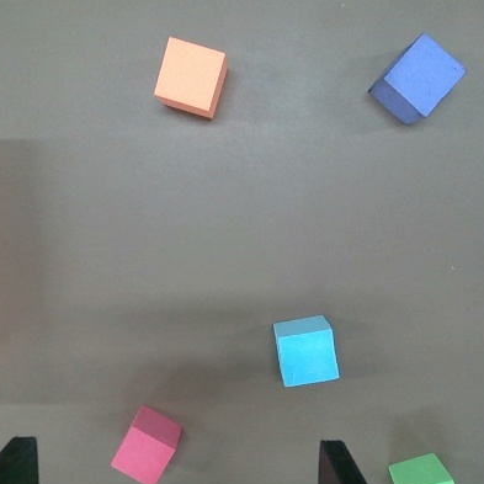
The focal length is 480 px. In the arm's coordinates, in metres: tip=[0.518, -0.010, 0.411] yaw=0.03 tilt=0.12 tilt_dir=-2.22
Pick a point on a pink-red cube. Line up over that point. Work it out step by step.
Pink-red cube: at (148, 448)
Spot straight below the gripper: (229, 257)
Error right in the image ≈ -0.095 m
Error up in the image ≈ -0.216 m
Image right, in the arm's axes = (cos(yaw), sin(yaw)) = (cos(0.03), sin(0.03)) = (1.000, 0.030)
Image up, in the arm's axes = (-sin(yaw), cos(yaw)) = (-0.030, 1.000)
Move = error right · image right + error up · image up = -0.095 · (1.000, 0.030) + (-0.216) · (-0.030, 1.000) = (-0.089, -0.219) m
Goal = tip + move = (0.518, -0.010) + (-0.089, -0.219) = (0.429, -0.229) m
Distance to move = √((-0.089)² + (-0.219)²) = 0.236 m
Lined up to begin with (within 0.02 m)? 0.236 ≥ 0.02, so no
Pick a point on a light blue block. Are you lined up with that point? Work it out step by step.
Light blue block: at (303, 341)
Spot straight below the gripper: (229, 257)
Error right in the image ≈ 0.083 m
Error up in the image ≈ -0.086 m
Image right, in the arm's axes = (cos(yaw), sin(yaw)) = (cos(0.03), sin(0.03)) = (1.000, 0.030)
Image up, in the arm's axes = (-sin(yaw), cos(yaw)) = (-0.030, 1.000)
Move = error right · image right + error up · image up = 0.083 · (1.000, 0.030) + (-0.086) · (-0.030, 1.000) = (0.086, -0.084) m
Goal = tip + move = (0.518, -0.010) + (0.086, -0.084) = (0.604, -0.094) m
Distance to move = √(0.086² + (-0.084)²) = 0.120 m
Lined up (within 0.02 m)? 0.120 ≥ 0.02, so no
